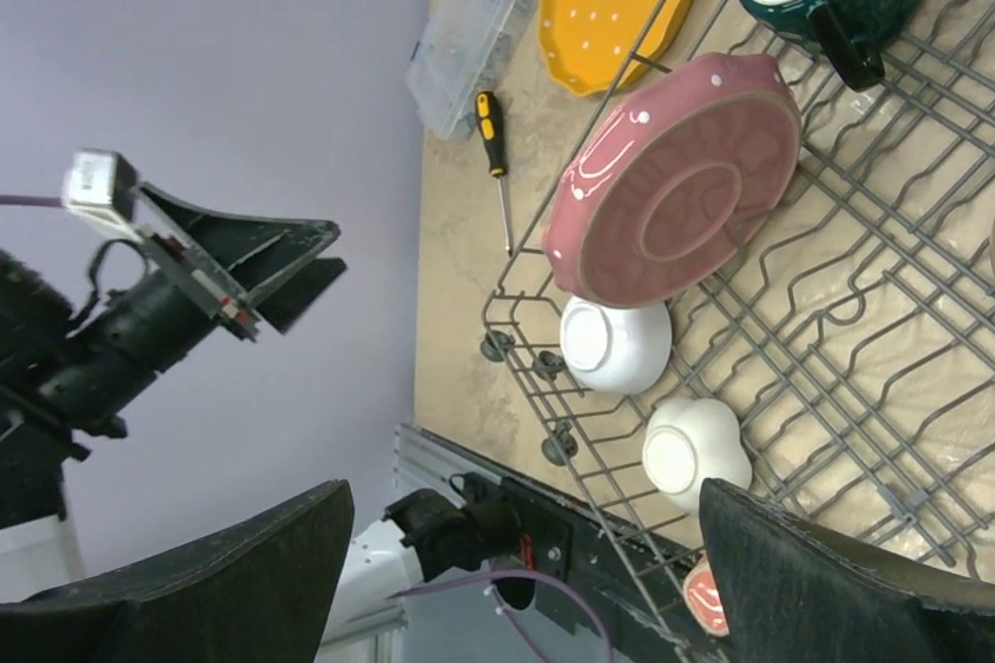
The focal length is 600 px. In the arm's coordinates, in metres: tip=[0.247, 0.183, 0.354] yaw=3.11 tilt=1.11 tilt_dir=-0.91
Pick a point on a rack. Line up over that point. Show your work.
Rack: pixel (923, 415)
Spot straight below the gripper: (972, 405)
Offset right in the image ≈ -0.027 m
Offset up in the image ≈ -0.008 m
Image right, in the arm's axes = (cos(yaw), sin(yaw)) = (cos(3.11), sin(3.11)) = (-1.000, 0.032)
Image up, in the arm's axes = (-sin(yaw), cos(yaw)) = (-0.032, -1.000)
Move = offset right * image right + offset up * image up = -0.027 * (-1.000, 0.032) + (-0.008) * (-0.032, -1.000) = (0.027, 0.007) m
Target = tip + move = (0.247, 0.183) + (0.027, 0.007) = (0.274, 0.190) m
Length of the move = sqrt(0.027^2 + 0.007^2) = 0.028 m
Lined up before moving (within 0.02 m)? 0.028 >= 0.02, so no
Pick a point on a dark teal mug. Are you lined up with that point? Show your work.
Dark teal mug: pixel (843, 28)
Spot straight below the gripper: (972, 405)
Offset right in the image ≈ -0.038 m
Offset up in the image ≈ 0.222 m
Image right, in the arm's axes = (cos(yaw), sin(yaw)) = (cos(3.11), sin(3.11)) = (-1.000, 0.032)
Image up, in the arm's axes = (-sin(yaw), cos(yaw)) = (-0.032, -1.000)
Move = offset right * image right + offset up * image up = -0.038 * (-1.000, 0.032) + 0.222 * (-0.032, -1.000) = (0.031, -0.223) m
Target = tip + move = (0.247, 0.183) + (0.031, -0.223) = (0.278, -0.040) m
Length of the move = sqrt(0.031^2 + (-0.223)^2) = 0.225 m
Lined up (within 0.02 m)? 0.225 >= 0.02, so no
